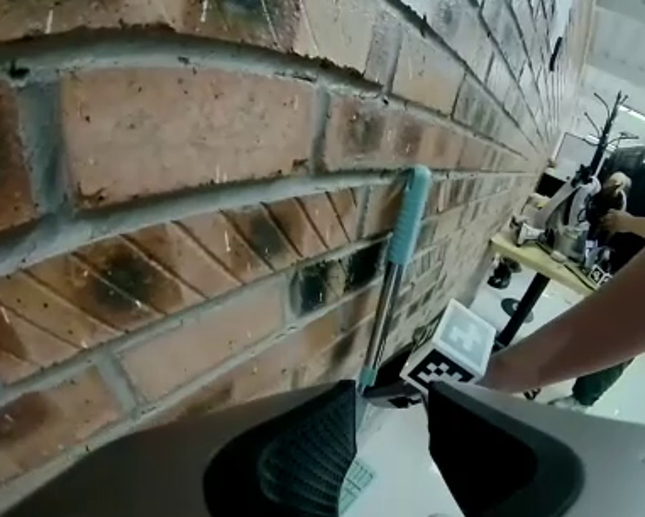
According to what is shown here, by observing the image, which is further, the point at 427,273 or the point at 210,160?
the point at 427,273

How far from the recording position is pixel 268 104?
11.6 cm

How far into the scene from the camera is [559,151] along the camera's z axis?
8.049 ft

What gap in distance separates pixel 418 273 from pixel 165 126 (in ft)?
1.28

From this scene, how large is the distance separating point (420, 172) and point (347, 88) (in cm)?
10.3

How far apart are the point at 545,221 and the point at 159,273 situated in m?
1.31

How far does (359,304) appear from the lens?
0.948ft

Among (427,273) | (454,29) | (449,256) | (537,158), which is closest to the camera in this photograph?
(454,29)

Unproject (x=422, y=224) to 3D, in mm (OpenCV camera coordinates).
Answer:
(129, -46, 314)

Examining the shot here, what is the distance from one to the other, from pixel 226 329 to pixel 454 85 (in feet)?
0.97

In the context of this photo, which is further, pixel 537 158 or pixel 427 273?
pixel 537 158

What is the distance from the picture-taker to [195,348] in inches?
6.10

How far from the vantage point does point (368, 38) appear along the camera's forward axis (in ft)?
0.41

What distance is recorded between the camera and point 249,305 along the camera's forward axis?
0.17 metres

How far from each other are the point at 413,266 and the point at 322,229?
0.23m

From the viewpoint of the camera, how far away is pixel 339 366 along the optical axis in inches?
13.31

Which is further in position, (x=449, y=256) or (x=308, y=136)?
(x=449, y=256)

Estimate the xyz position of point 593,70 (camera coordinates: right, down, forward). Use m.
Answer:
(3.368, -2.634, 1.695)

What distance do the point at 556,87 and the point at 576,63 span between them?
3.107 ft

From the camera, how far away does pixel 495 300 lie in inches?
68.85

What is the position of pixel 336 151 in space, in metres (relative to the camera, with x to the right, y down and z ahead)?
(0.007, -0.069, 0.159)

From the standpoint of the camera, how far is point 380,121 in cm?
17.0

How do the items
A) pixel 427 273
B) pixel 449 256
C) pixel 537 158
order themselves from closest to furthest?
pixel 427 273
pixel 449 256
pixel 537 158
